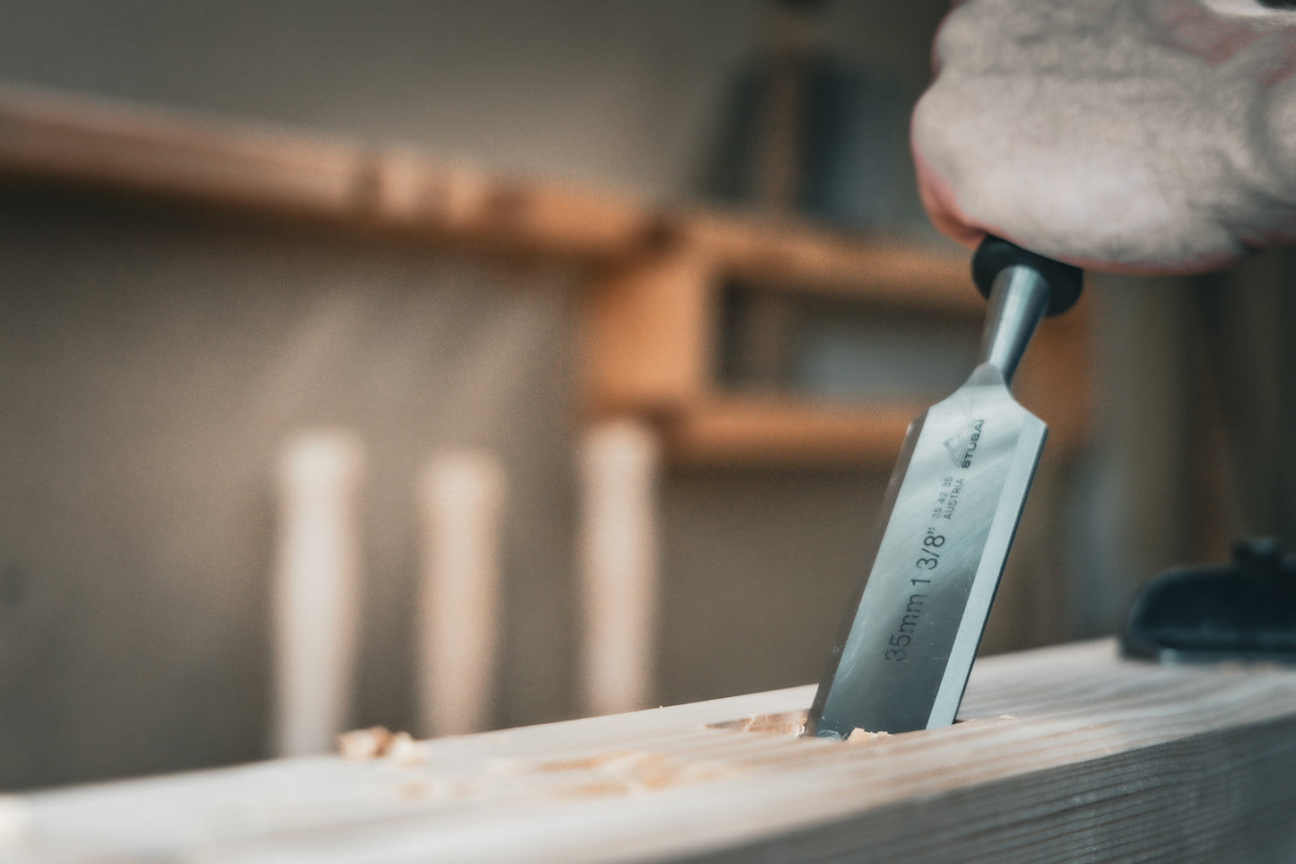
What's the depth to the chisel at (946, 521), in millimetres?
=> 359 millimetres.
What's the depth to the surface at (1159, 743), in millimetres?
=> 339 millimetres.
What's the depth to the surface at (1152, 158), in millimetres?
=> 360 millimetres.
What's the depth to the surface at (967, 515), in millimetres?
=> 358 millimetres.
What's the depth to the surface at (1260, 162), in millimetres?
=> 347 millimetres.
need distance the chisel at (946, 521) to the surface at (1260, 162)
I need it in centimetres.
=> 11.8 centimetres.
